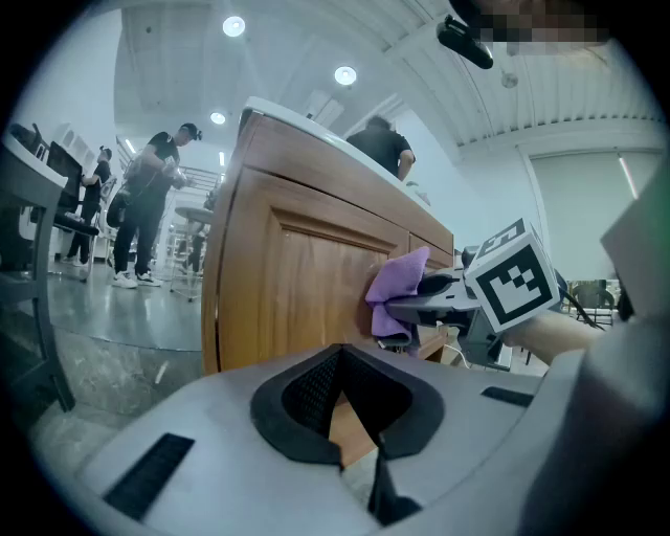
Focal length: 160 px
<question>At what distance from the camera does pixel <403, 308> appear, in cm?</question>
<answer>Estimated at 18.2 centimetres.</answer>
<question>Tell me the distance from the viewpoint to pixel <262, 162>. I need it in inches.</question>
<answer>It's 5.3 inches away.</answer>
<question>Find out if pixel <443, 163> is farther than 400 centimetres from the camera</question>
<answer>no</answer>
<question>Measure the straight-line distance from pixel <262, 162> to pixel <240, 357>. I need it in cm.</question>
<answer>They're about 19.1 centimetres apart.</answer>
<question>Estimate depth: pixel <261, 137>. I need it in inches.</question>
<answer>It's roughly 5.1 inches from the lens.</answer>
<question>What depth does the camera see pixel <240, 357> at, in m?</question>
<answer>Roughly 0.124 metres.</answer>
